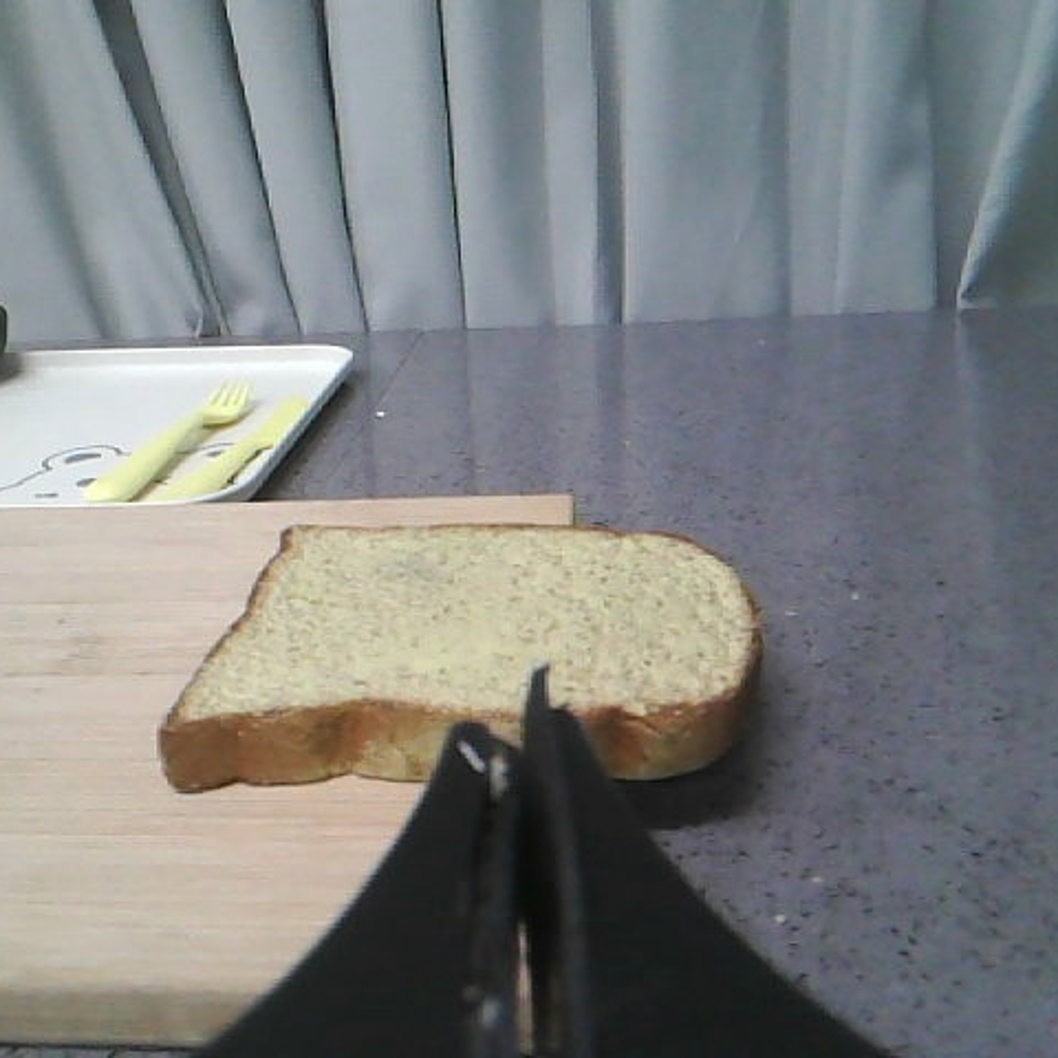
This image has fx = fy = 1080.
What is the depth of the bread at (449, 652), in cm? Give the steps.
Actual span ≈ 14.0 cm
Endpoints: (203, 660), (760, 644)
Span in pixels = √((760 - 203)² + (660 - 644)²) = 557 px
Depth = focal length · actual span / span in pixels = 1080 · 14.0 / 557 = 27.1 cm
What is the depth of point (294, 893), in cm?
22.2
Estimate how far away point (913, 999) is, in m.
0.207
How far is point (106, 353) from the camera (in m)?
0.686
